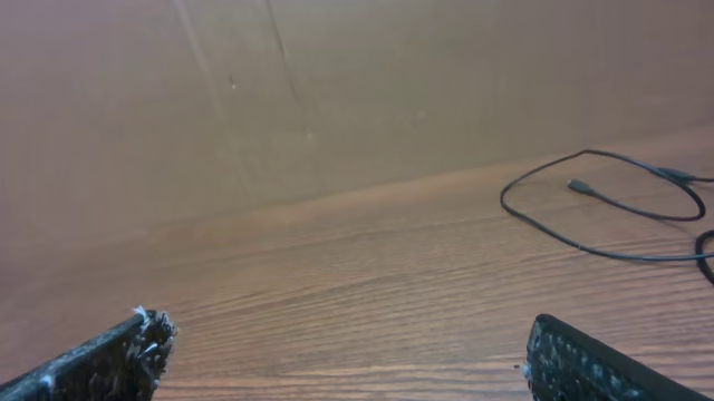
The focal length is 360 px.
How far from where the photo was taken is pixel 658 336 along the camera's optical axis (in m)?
0.263

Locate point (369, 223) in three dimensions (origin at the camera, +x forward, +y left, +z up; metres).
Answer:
(0.526, -0.023, -0.035)

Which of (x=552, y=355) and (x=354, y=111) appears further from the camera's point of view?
(x=354, y=111)

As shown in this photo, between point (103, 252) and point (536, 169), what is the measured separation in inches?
30.80

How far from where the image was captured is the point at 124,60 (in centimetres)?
59.9

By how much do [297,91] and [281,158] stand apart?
122mm

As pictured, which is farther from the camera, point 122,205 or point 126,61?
point 122,205

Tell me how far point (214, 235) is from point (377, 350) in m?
0.409

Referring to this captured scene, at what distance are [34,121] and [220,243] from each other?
449mm

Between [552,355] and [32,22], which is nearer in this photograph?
[552,355]

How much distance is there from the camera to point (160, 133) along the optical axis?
0.650m

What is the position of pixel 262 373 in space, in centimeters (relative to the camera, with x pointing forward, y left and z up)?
(32.7, 8.3, -15.9)

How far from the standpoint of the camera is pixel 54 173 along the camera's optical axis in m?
0.721

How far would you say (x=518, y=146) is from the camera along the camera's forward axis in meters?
0.582

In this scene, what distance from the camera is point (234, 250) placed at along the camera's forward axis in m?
0.558

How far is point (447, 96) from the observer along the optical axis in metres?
0.562

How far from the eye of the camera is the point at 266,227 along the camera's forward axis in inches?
23.59

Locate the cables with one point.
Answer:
(581,187)
